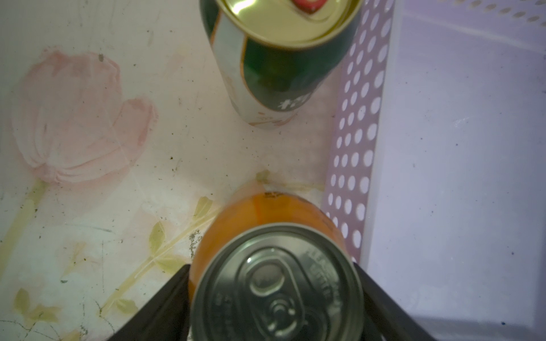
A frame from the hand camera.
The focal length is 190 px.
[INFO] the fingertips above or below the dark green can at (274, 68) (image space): below
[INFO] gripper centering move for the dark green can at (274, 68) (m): right 0.002; up 0.086
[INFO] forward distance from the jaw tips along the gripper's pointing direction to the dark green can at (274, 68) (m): 0.015
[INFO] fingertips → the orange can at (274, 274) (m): 0.036
